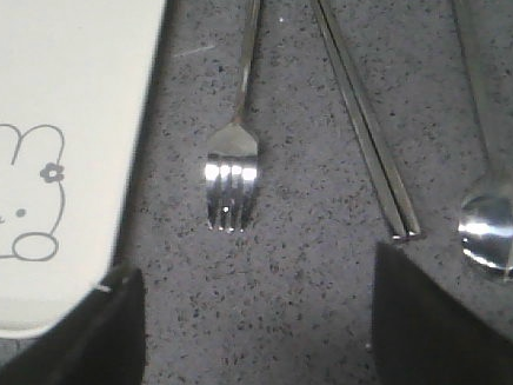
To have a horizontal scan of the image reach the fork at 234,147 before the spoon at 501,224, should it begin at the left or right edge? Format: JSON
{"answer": "left"}
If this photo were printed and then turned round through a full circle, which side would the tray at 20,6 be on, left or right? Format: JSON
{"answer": "left"}
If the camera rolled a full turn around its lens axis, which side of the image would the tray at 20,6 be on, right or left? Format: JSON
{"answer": "left"}
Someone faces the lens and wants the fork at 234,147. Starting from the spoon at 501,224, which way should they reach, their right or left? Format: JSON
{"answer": "right"}
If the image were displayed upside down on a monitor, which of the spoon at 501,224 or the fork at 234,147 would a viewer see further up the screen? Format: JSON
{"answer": "the spoon"}
